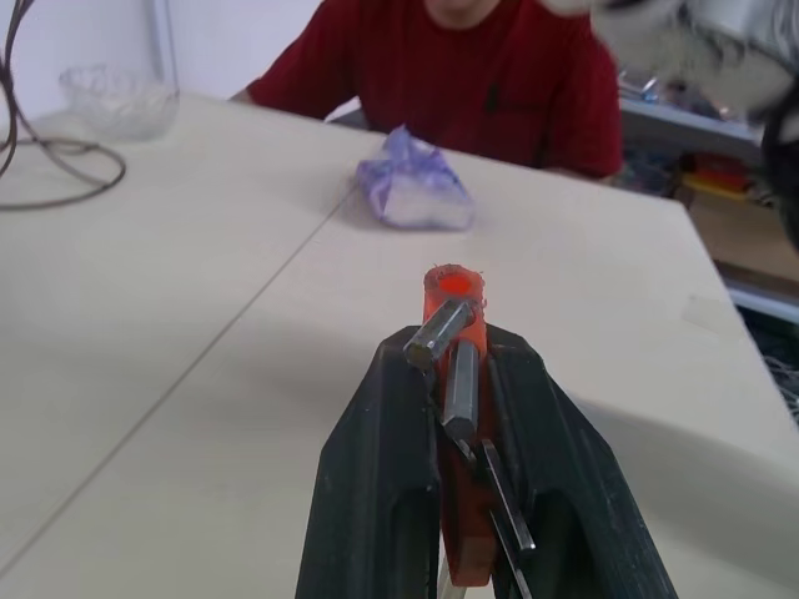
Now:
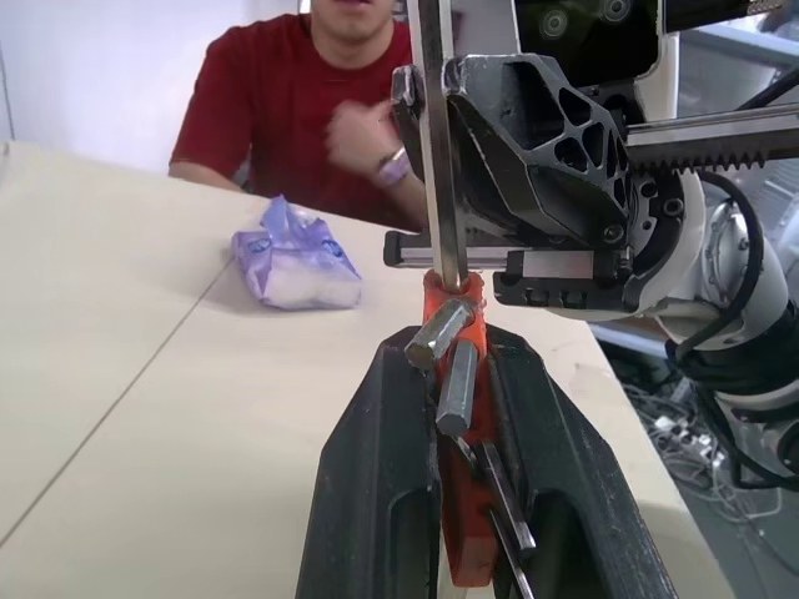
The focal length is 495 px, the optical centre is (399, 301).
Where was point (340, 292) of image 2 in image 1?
[453, 215]
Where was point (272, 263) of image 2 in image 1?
[392, 187]
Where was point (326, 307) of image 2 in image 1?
[439, 228]
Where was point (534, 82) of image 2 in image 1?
moved
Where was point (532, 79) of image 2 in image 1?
moved
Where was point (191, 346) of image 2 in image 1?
[320, 253]
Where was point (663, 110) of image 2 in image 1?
out of view
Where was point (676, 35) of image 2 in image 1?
out of view
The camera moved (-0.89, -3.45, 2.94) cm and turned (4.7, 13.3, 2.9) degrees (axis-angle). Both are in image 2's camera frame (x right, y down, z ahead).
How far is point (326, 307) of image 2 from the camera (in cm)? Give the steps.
In image 1: (439, 228)
Lens distortion: small
Corrected for the turn = (439, 228) rotated by (-4.7, -13.3, -2.9) degrees = (321, 270)
Shift in y = 270 − 307 = -37 px
Pixels from centre = 270 − 301 = -31 px
Depth = (focal length × move down − pixels from centre × move ahead) / shift = (495 × (-3.45) − (-31) × 2.94) / (-37) = (-1707.75 − (-91.14)) / (-37) = -1616.61 / (-37) = 43.7 cm
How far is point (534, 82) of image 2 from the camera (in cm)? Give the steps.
In image 1: it moved, so can't triangulate
Estimated depth ≈ 8.0 cm
